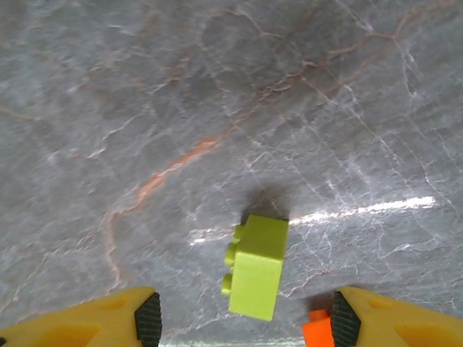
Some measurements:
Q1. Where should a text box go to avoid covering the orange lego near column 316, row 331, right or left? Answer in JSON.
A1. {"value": "left"}

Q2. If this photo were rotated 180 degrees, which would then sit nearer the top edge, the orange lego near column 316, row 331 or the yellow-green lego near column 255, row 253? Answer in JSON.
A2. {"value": "the orange lego"}

